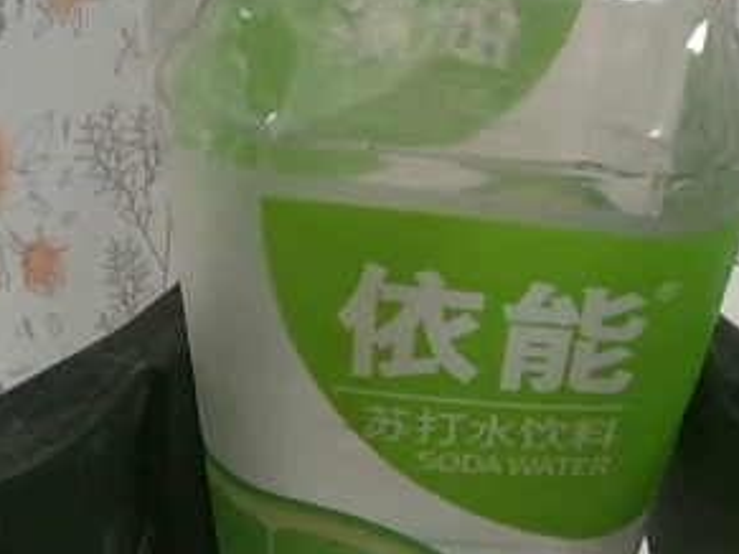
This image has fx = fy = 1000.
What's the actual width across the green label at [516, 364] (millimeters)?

38 mm

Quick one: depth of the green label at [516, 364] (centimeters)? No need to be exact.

9 cm

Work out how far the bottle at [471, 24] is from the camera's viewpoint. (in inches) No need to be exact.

3 in

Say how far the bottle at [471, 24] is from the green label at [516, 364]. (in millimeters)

31 mm

